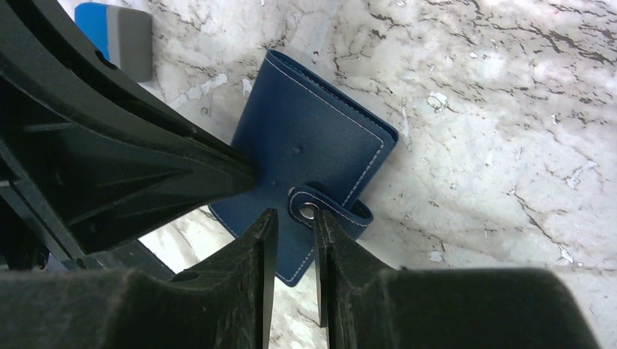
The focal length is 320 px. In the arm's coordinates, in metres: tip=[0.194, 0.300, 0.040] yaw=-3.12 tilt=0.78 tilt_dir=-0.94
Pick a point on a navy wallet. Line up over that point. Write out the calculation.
Navy wallet: at (316, 143)
Going straight down, the gripper lands at: (303, 211)
Gap right in the picture: about 0.005 m
Gap up in the picture: about 0.033 m
Picture right, in the arm's axes = (cos(yaw), sin(yaw)) = (cos(-3.12), sin(-3.12)) = (-1.000, -0.022)
Picture up, in the arm's axes = (-sin(yaw), cos(yaw)) = (0.022, -1.000)
Move = gap right * picture right + gap up * picture up = 0.005 * (-1.000, -0.022) + 0.033 * (0.022, -1.000) = (-0.004, -0.033) m
Target = tip + move = (0.194, 0.300) + (-0.004, -0.033) = (0.190, 0.267) m
Distance to move = sqrt((-0.004)^2 + (-0.033)^2) = 0.033 m
Already lined up (within 0.02 m)? 0.033 >= 0.02, so no
